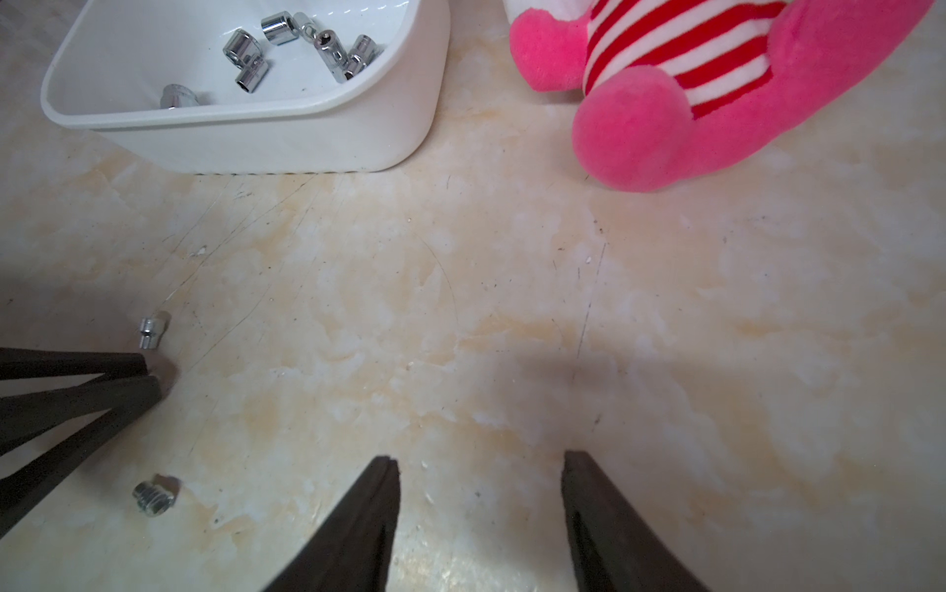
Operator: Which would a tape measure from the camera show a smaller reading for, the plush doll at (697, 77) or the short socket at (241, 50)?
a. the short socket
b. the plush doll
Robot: b.
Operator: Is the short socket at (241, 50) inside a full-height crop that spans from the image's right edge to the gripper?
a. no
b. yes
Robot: a.
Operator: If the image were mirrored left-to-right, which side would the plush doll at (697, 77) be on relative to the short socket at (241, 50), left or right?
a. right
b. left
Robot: b.
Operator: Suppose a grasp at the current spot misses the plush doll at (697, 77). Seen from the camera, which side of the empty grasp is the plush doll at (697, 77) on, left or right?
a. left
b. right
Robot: b.
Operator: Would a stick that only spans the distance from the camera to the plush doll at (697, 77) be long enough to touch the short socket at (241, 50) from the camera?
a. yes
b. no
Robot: b.
